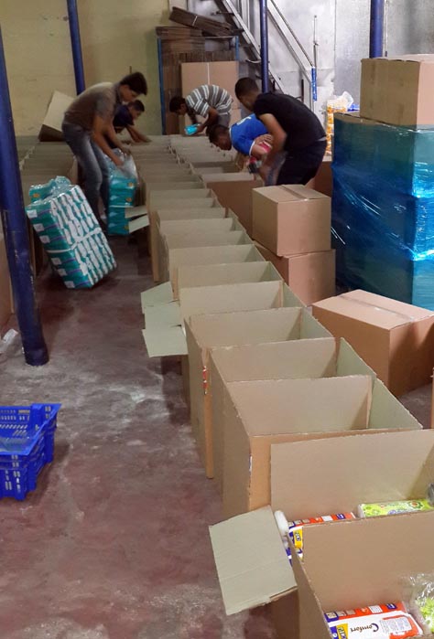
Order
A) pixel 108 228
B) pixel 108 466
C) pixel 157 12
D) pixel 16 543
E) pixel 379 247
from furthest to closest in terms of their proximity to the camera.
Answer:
pixel 157 12 > pixel 108 228 > pixel 379 247 > pixel 108 466 > pixel 16 543

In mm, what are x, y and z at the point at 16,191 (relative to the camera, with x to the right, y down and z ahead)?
(-992, -632, 3408)

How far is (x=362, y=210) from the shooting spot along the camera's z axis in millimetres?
4324

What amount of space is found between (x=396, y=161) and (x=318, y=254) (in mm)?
782

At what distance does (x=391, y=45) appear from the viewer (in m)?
9.78

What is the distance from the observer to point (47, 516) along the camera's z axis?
246 cm

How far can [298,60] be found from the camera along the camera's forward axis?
9797mm

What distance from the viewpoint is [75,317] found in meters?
4.39

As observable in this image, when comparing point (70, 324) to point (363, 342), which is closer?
point (363, 342)

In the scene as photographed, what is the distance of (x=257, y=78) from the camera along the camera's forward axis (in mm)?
9883

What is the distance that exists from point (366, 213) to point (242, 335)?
190 centimetres

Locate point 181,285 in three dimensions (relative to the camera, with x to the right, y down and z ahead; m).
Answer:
(-0.16, -0.16, 3.16)

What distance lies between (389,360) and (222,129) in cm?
433

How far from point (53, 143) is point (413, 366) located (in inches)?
250

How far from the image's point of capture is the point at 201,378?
244 cm

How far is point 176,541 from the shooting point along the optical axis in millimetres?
2309

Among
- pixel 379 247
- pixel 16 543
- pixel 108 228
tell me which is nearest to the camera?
pixel 16 543

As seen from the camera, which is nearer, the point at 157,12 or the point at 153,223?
the point at 153,223

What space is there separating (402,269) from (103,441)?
1.98 meters

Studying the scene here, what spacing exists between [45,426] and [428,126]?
2450 millimetres

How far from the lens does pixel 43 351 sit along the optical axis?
3.68 metres

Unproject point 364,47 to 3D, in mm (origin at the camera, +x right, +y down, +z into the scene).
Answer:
(2124, -3906, 9922)

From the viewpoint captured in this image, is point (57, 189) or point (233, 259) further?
point (57, 189)
